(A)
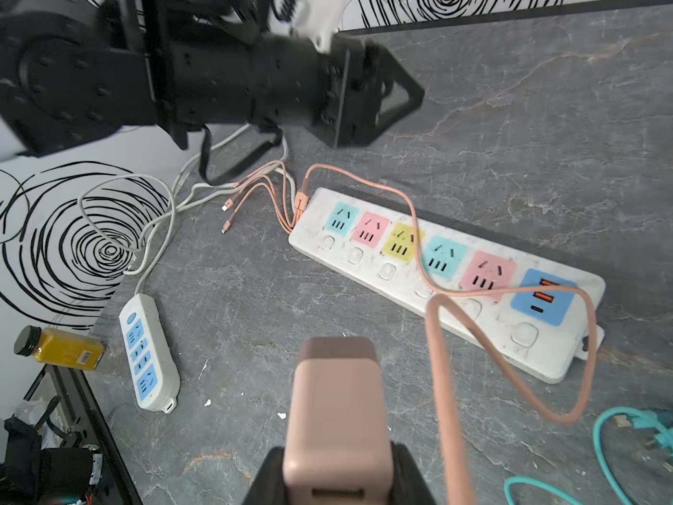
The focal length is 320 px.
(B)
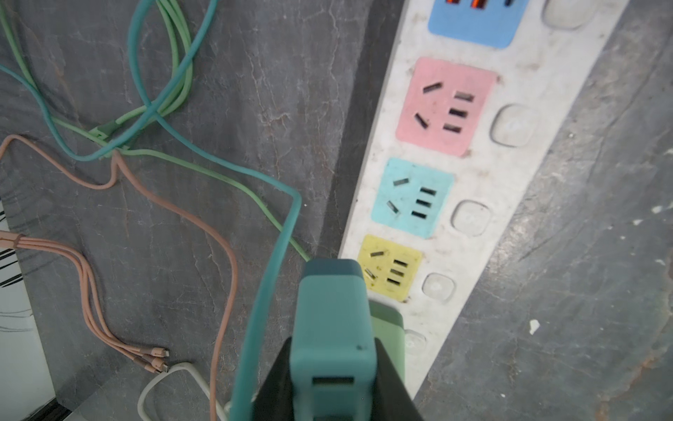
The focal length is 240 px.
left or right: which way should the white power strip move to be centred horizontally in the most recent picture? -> left
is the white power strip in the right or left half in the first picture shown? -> left
